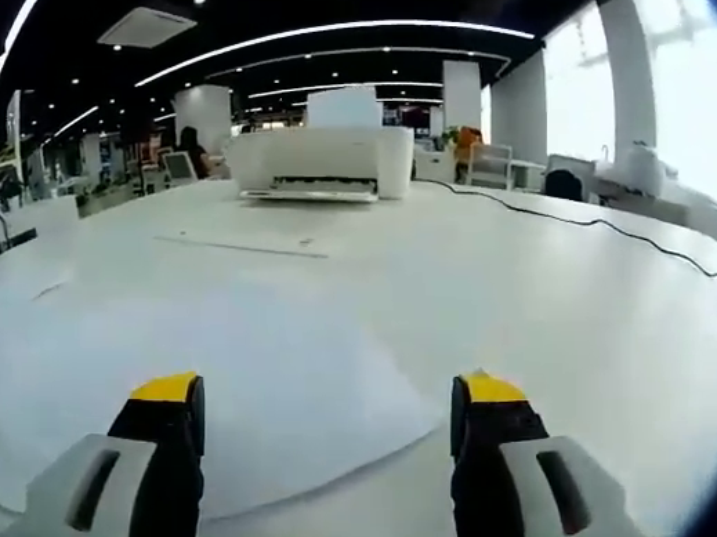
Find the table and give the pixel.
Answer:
[603,327]

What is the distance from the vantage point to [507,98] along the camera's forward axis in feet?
14.704

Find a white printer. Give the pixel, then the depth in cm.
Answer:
[319, 162], 58.1 cm

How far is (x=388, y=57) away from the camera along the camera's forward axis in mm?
4603

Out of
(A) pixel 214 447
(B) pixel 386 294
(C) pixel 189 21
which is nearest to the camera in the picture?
(A) pixel 214 447

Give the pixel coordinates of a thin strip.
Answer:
(236, 245)

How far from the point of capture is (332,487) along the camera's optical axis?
0.092 m

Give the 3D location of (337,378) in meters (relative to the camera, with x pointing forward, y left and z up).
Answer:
(0.151, 0.010, -0.061)

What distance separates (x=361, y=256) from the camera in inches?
12.18

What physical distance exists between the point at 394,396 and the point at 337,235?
26.1 centimetres

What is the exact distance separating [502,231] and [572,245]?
119 millimetres

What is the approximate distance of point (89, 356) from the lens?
0.131 meters

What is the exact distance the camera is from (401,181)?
56.0cm

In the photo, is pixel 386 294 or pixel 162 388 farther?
pixel 386 294

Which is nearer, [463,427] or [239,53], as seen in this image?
[463,427]

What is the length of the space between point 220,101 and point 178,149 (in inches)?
119.56

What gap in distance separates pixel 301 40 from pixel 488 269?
515.7 cm

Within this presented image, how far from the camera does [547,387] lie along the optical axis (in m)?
0.133

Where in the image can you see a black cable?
(622, 232)

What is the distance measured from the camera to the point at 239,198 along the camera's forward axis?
60.9 cm

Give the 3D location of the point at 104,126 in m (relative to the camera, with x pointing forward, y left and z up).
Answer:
(3.240, 4.513, 2.520)
